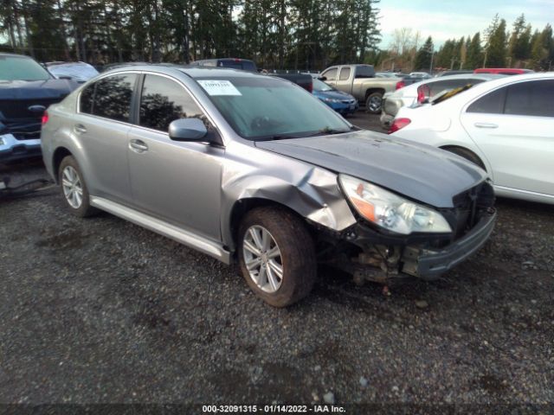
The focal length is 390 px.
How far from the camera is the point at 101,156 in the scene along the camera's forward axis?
3.74m

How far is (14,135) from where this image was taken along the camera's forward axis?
5.55m

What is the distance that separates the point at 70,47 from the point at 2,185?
111 ft

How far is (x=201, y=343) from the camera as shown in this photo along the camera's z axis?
2406 millimetres

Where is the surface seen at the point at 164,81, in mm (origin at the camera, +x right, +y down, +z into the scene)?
(-954, -1064, 3318)

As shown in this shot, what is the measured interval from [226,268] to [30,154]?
3958mm

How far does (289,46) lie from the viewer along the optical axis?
148 ft

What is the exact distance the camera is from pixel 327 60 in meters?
50.9

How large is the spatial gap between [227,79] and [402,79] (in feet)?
40.4

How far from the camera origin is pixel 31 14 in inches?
1130

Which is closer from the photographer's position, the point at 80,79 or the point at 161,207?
the point at 161,207

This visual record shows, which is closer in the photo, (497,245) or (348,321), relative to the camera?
(348,321)

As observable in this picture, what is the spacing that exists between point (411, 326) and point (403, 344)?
21 cm

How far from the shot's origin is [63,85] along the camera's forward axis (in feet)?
22.1

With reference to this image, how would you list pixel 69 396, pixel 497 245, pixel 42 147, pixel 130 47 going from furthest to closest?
pixel 130 47 > pixel 42 147 > pixel 497 245 > pixel 69 396

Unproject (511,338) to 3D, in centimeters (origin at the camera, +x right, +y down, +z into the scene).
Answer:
(146, 82, 246)

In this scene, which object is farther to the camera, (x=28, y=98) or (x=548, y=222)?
(x=28, y=98)

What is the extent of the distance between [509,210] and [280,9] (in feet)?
148

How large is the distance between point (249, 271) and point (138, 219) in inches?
50.9

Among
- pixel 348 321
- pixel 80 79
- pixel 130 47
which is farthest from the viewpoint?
pixel 130 47

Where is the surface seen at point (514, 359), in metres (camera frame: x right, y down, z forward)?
(1.38, 0.88, 2.28)

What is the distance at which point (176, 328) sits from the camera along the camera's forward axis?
2.54 metres

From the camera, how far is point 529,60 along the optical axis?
7738cm
